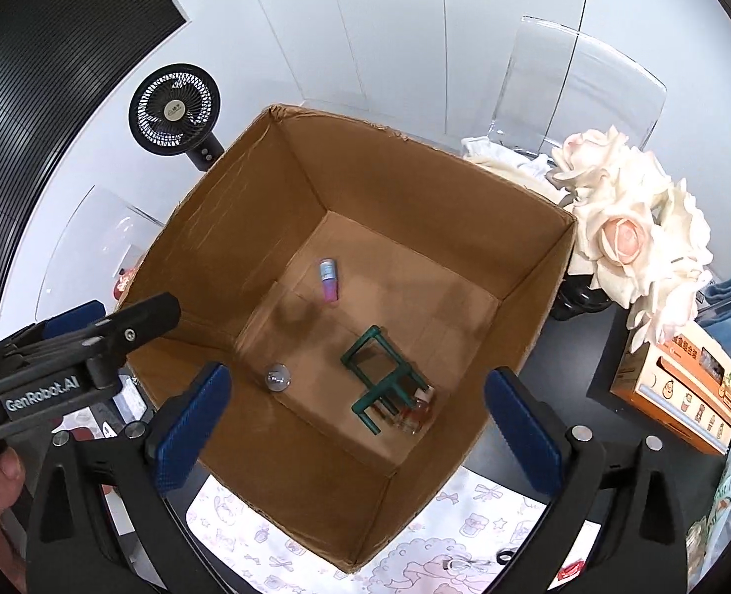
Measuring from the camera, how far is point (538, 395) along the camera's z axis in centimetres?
33.2

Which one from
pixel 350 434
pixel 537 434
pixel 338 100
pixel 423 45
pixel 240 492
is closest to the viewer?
pixel 537 434

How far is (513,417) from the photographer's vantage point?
8.9cm

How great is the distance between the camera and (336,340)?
1.252 feet

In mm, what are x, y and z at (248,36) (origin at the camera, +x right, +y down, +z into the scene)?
(-553, -1243, 983)

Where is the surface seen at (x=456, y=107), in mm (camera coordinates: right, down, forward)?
(401, -810, 1092)

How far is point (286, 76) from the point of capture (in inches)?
51.82

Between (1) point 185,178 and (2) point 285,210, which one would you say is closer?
(2) point 285,210

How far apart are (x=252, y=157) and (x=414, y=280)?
0.781 feet

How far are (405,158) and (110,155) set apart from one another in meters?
1.18

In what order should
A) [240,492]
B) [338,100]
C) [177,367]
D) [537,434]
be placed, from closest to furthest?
[537,434], [240,492], [177,367], [338,100]

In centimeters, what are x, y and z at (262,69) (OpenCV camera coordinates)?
(-52.0, -115.9, 118.1)

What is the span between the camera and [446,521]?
30.7 cm

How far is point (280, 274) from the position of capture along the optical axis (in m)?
0.42

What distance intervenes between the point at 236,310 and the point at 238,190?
0.548 ft

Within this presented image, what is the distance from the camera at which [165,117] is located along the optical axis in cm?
48.5

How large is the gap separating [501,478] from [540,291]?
0.27 m

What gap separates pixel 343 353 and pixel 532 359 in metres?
0.24

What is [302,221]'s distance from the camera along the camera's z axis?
397 mm

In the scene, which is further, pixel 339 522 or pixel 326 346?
pixel 326 346

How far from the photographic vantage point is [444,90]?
40.87 inches

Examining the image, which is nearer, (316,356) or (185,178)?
(316,356)

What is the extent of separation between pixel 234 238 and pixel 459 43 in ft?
3.49
